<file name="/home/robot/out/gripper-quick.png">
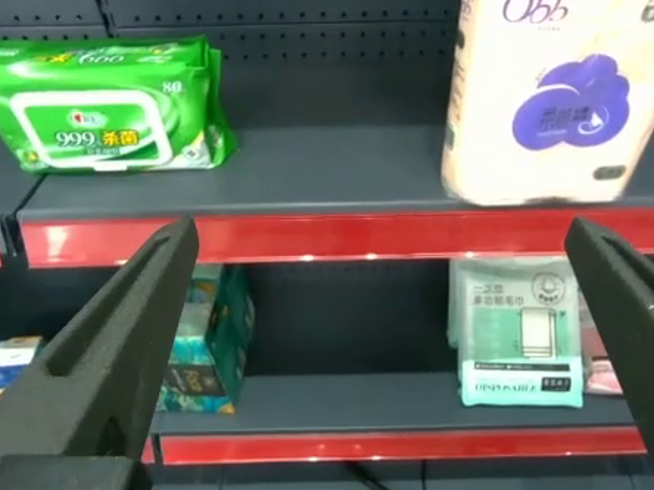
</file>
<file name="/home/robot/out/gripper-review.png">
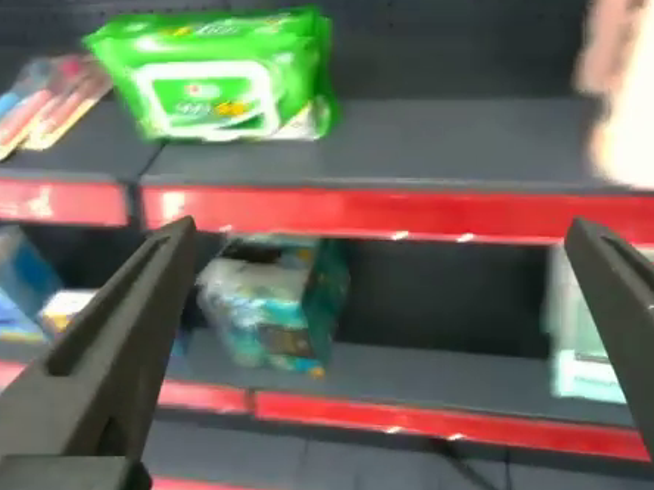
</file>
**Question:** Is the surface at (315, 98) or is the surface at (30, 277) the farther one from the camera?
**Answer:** The surface at (30, 277)

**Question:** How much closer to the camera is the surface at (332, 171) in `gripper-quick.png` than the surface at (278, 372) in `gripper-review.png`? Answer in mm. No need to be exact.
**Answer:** 284 millimetres

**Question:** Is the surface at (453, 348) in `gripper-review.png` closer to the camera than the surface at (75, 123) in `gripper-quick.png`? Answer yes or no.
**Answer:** No

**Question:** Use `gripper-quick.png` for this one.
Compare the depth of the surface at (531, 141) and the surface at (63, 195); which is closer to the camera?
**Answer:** The surface at (531, 141)

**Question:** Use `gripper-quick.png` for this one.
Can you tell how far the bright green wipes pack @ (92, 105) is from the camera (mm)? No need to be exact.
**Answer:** 393 millimetres

